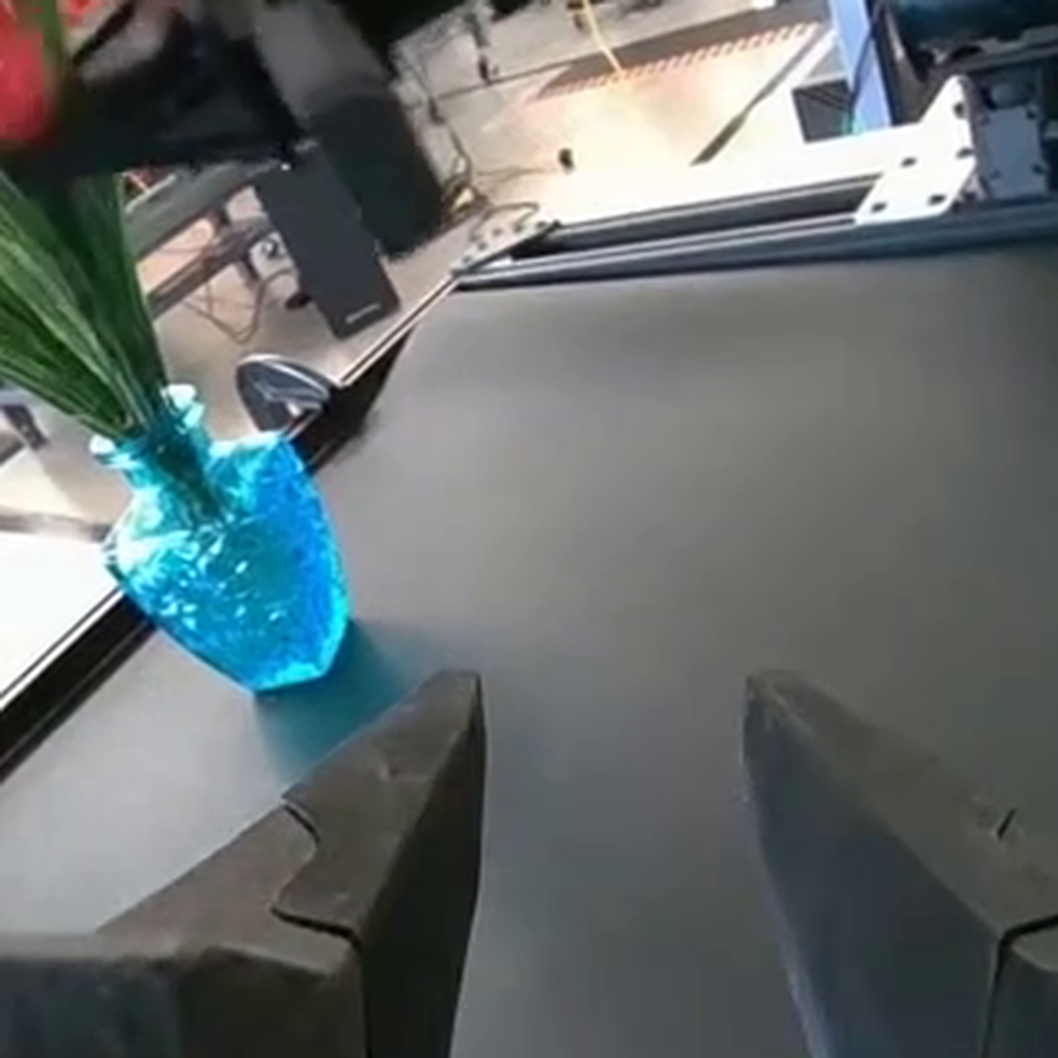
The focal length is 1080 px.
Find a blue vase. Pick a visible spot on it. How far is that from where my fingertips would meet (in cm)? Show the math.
Where the fingertips would meet: at (627, 728), depth ≈ 11.0 cm
Blue vase: at (223, 545), depth ≈ 41.2 cm
Forward = object depth - fingertip depth = 41.2 - 11.0 = 30.2 cm
Right of the fingertips ≈ -12.7 cm
Down from the fingertips ≈ -1.7 cm
Total distance = sqrt(forward^2 + right^2 + down^2) = sqrt(30.2^2 + (-12.7)^2 + (-1.7)^2) = 32.8 cm
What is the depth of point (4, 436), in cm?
409.2
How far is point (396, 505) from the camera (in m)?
0.55
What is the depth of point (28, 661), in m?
0.54
